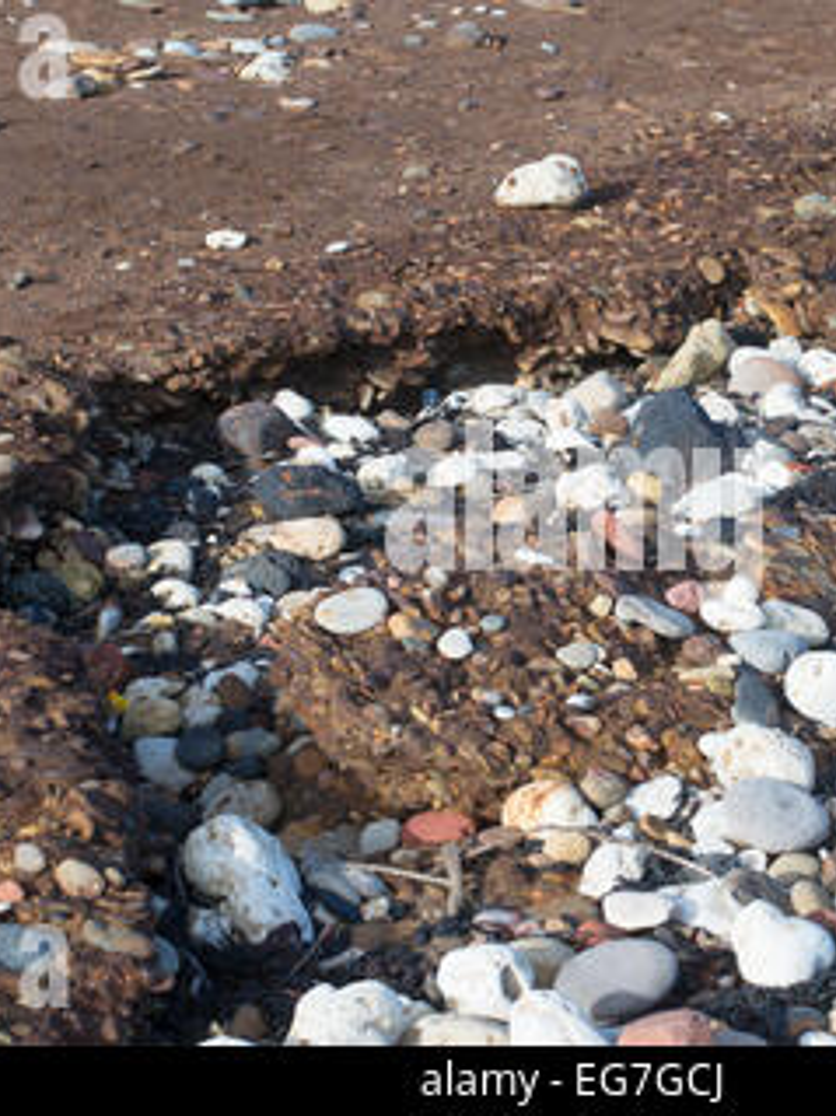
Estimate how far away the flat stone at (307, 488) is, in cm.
327.5
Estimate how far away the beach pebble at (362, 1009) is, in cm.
208.6
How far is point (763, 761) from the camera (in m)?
2.61
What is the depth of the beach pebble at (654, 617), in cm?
288.7
